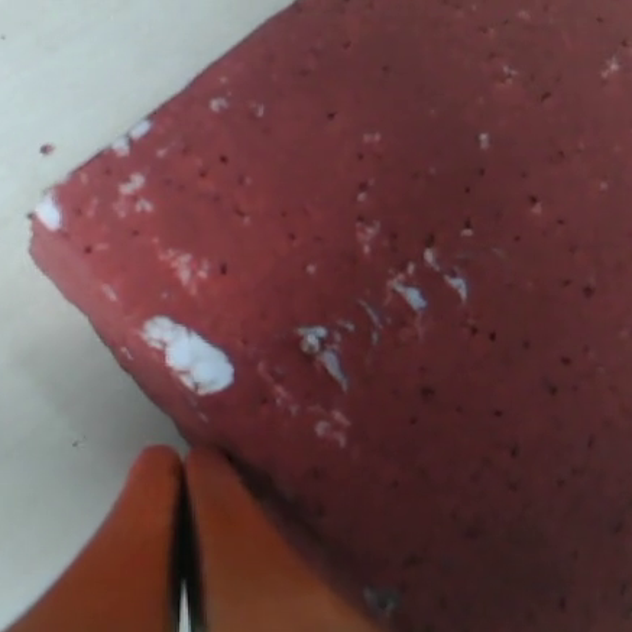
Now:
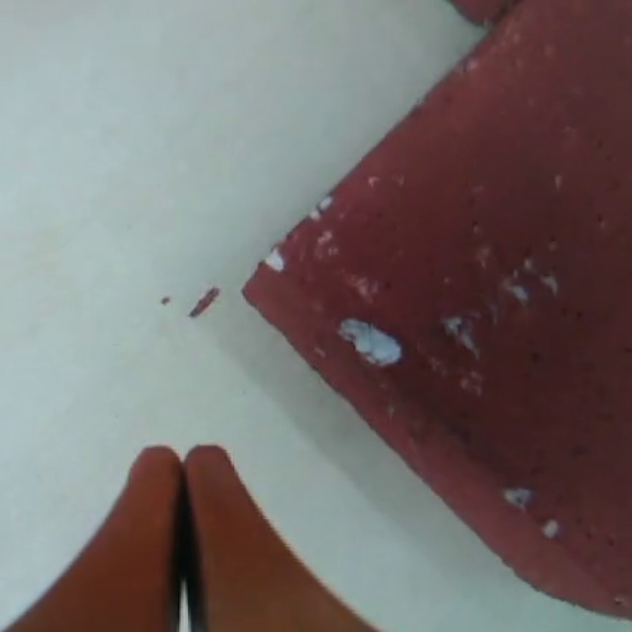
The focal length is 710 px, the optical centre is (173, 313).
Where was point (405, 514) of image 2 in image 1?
hidden
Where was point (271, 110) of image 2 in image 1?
out of view
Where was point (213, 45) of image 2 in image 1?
out of view
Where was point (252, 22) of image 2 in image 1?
out of view
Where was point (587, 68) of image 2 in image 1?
out of view
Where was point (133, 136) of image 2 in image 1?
out of view
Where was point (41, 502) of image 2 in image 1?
out of view
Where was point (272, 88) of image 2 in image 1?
out of view
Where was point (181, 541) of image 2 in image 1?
on the gripper
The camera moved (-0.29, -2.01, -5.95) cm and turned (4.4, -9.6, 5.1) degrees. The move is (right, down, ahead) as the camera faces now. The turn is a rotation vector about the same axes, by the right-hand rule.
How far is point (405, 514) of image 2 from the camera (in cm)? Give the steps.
Match in image 1: hidden, so can't triangulate
Estimated depth ≈ 21.0 cm
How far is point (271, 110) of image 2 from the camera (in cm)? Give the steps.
Match in image 1: out of view, so can't triangulate
Estimated depth ≈ 22.6 cm
